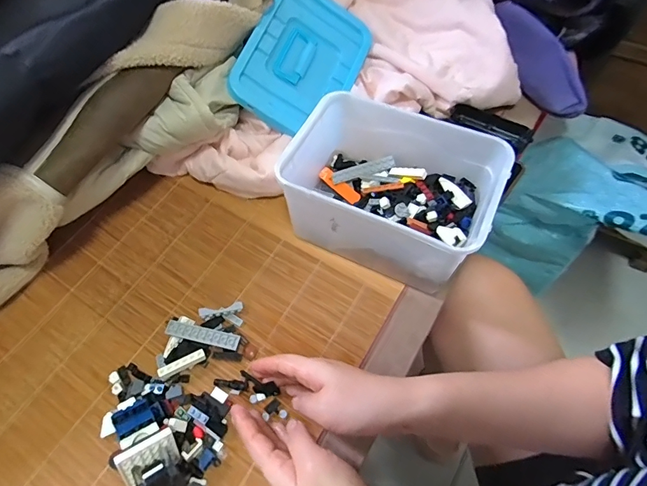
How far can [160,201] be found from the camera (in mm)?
536

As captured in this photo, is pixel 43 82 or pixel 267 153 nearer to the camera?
pixel 43 82

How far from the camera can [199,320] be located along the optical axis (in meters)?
0.45

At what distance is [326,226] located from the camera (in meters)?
0.45

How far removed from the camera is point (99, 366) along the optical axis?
1.405 feet

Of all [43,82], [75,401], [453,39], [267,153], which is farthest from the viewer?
[453,39]

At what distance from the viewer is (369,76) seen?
0.58m

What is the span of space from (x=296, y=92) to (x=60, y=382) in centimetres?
43.6

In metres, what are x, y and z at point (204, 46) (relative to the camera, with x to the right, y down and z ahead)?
(-0.142, -0.233, 0.479)

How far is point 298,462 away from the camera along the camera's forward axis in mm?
312

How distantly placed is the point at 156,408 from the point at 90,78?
346mm

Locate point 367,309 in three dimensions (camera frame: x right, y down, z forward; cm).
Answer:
(4.8, 7.4, 45.8)

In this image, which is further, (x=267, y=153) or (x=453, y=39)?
(x=453, y=39)

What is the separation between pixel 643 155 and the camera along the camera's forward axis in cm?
65.4

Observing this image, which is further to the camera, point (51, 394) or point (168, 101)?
point (168, 101)

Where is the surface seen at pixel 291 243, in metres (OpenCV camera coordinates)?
(-0.040, 0.000, 0.501)

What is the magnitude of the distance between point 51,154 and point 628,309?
1.12 m

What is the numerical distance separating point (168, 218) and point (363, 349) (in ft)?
0.98

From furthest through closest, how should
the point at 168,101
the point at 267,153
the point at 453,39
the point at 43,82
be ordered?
the point at 453,39 > the point at 267,153 > the point at 168,101 > the point at 43,82

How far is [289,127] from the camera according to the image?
525 millimetres

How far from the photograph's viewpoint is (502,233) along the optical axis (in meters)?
0.66

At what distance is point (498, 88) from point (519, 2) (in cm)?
15.0

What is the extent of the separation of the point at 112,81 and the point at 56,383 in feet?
1.06
